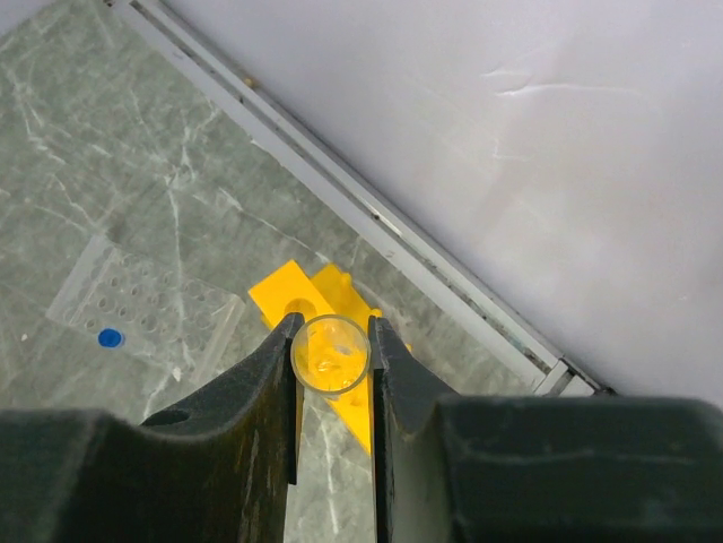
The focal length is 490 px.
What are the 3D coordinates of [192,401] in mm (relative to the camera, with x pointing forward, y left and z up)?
(85, 30, -23)

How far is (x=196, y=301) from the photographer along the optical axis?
0.420 m

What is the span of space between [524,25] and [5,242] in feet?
1.473

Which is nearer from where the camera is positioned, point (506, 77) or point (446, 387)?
point (446, 387)

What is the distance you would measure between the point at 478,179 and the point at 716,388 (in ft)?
0.722

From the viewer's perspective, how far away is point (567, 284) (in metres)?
0.376

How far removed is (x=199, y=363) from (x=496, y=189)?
10.77 inches

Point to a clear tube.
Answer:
(329, 364)

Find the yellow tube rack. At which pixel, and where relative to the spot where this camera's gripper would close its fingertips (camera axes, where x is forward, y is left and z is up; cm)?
(292, 292), offset (18.5, 4.1, 0.4)

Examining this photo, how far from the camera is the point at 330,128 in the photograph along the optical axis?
47.4cm

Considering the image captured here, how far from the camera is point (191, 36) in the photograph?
516 millimetres

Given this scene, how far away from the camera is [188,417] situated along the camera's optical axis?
76 mm

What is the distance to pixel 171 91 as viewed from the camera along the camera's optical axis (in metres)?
0.481

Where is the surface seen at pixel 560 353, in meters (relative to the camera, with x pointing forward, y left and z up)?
(0.448, -0.182, -0.075)

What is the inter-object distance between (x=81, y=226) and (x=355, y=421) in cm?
29.7

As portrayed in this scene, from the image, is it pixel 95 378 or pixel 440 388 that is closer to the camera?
pixel 440 388

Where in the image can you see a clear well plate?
[154, 303]

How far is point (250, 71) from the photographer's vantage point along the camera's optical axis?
0.510 metres

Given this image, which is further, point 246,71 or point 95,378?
point 246,71

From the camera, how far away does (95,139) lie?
1.512 ft
